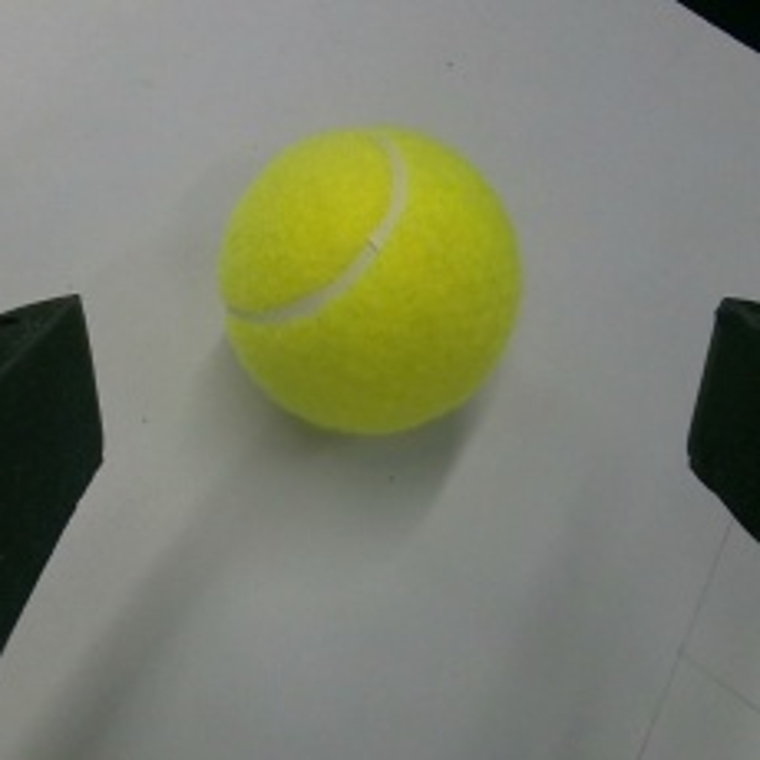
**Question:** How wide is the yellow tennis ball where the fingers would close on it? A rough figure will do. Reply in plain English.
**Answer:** Probably around 6 cm.

